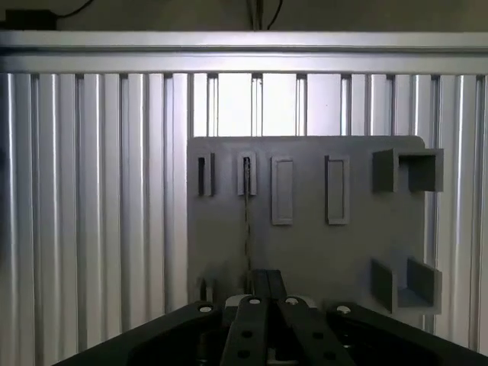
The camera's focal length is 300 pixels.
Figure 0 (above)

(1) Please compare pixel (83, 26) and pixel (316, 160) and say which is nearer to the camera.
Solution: Pixel (316, 160).
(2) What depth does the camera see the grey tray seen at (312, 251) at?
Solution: 26.2 centimeters.
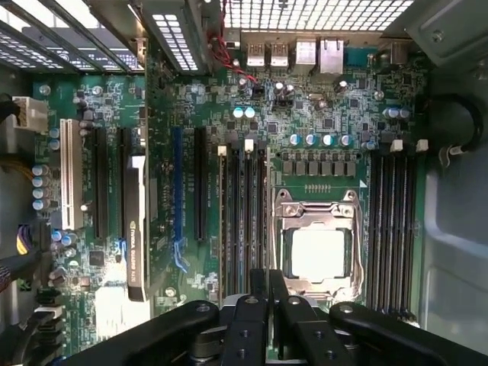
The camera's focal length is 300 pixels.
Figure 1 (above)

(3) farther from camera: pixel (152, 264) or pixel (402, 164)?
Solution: Pixel (402, 164).
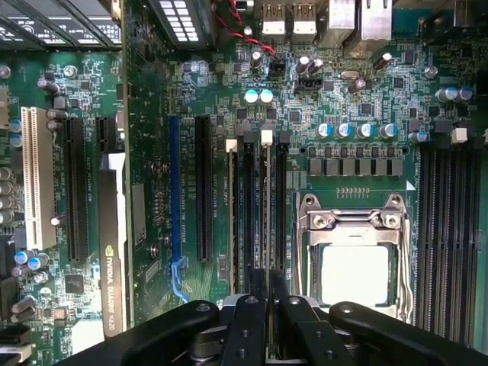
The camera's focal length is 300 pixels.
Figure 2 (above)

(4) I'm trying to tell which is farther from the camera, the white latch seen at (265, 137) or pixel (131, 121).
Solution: The white latch seen at (265, 137).
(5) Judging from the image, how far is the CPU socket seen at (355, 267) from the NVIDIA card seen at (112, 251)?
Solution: 14.4 centimeters.
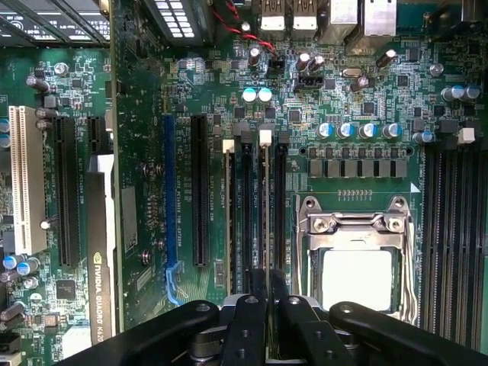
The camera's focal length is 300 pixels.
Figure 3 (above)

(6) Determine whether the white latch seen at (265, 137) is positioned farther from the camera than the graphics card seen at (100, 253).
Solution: Yes.
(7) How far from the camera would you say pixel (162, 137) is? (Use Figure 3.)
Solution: 16.9 centimeters.
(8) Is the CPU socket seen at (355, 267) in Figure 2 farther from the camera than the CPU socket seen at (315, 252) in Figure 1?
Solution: No.
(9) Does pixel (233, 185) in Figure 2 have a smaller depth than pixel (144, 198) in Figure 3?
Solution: No.
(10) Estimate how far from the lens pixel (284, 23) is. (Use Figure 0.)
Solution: 106.0 centimeters.
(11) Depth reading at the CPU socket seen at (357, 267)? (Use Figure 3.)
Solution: 18.3 centimeters.
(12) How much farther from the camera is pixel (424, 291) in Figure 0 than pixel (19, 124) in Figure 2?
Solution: 5.5 centimeters.
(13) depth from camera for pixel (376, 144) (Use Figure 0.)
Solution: 26.0 centimeters.
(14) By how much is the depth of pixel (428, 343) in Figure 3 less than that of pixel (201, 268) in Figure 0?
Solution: 18.3 centimeters.
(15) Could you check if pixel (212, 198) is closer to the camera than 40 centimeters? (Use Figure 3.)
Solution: Yes.
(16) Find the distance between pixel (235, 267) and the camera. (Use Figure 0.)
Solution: 26.3 centimeters.
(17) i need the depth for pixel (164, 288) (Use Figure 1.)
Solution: 25.0 centimeters.
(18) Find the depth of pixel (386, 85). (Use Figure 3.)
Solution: 18.3 centimeters.
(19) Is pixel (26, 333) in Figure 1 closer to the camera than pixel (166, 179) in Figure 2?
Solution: No.
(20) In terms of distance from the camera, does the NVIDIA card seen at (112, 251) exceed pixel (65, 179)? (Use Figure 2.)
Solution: No.
